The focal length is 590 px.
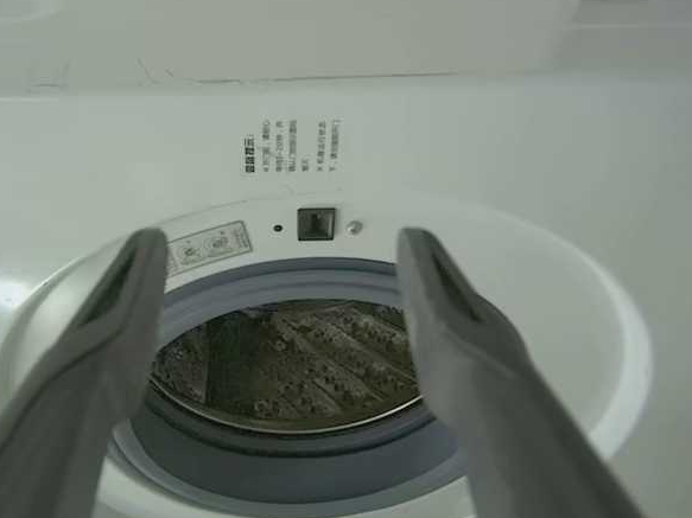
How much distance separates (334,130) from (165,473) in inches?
14.68

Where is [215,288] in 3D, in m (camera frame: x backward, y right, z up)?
(-0.365, -0.083, -0.018)

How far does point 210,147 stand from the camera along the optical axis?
273mm

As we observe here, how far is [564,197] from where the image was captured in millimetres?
321

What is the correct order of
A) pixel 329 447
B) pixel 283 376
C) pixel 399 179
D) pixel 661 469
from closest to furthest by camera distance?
pixel 399 179, pixel 661 469, pixel 329 447, pixel 283 376

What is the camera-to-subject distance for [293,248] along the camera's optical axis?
0.350 metres

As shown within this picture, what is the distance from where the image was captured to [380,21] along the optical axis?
314 mm

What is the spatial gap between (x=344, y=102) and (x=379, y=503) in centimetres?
43.9

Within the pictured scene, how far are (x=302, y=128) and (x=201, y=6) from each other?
0.123 metres

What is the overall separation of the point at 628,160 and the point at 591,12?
0.094 m

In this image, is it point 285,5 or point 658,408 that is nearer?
point 285,5

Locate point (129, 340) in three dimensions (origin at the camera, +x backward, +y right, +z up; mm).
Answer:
(-85, -32, -12)

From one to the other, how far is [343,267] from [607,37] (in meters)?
0.190

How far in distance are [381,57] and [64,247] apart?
0.194 meters

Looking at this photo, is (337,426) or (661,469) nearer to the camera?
(661,469)

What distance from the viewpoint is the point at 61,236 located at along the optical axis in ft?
0.978

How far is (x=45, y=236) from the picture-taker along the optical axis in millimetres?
297

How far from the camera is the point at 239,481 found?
1.873 feet

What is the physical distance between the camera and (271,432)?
638 mm

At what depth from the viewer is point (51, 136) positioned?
0.258 m

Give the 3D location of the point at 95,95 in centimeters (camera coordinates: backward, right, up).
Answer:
(-24.8, -11.3, 7.4)

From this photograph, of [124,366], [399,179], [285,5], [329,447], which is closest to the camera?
[124,366]

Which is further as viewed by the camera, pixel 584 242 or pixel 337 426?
pixel 337 426
